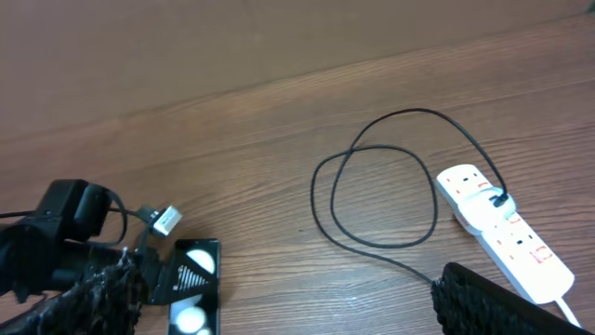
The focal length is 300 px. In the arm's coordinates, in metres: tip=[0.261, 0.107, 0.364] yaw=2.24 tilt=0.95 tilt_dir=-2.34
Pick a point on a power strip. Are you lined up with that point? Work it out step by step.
Power strip: at (535, 271)
Going straight down, the gripper lands at: (345, 321)
Offset right in the picture ~ 0.246 m
Offset up in the picture ~ 0.055 m
Picture right, in the arm's axes = (cos(yaw), sin(yaw)) = (cos(2.24), sin(2.24)) = (-0.620, 0.784)
Picture up, in the arm's axes = (-sin(yaw), cos(yaw)) = (-0.784, -0.620)
Move = offset right * picture right + offset up * picture up = 0.246 * (-0.620, 0.784) + 0.055 * (-0.784, -0.620) = (-0.196, 0.159) m
New position = tip + move = (0.261, 0.107) + (-0.196, 0.159) = (0.065, 0.266) m
Distance to move = sqrt((-0.196)**2 + 0.159**2) = 0.252 m
Lined up (within 0.02 m)? 0.252 >= 0.02, so no
